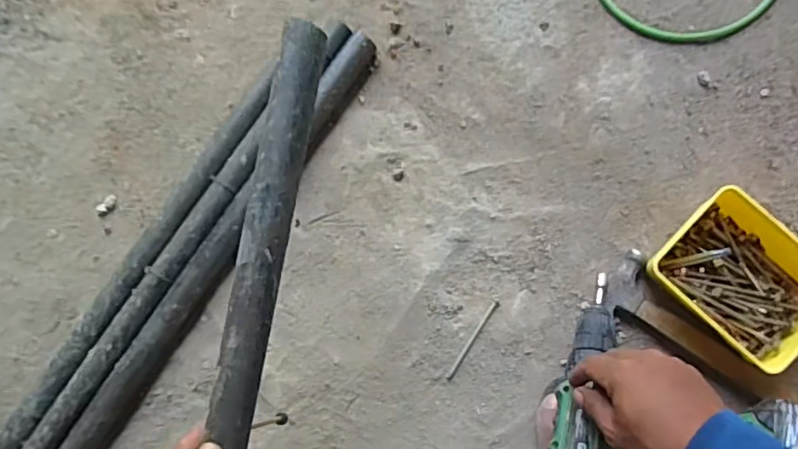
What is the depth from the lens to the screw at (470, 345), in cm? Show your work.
Opposite edges: (498, 300), (446, 381)
Physical span across the view ≈ 10.3 cm
Span in pixels = sqrt((498 - 446)^2 + (381 - 300)^2) = 96 px
Focal length ≈ 600 px
Distance from the camera = focal length * physical span / span in pixels = 600 * 10.3 / 96 = 64.4 cm
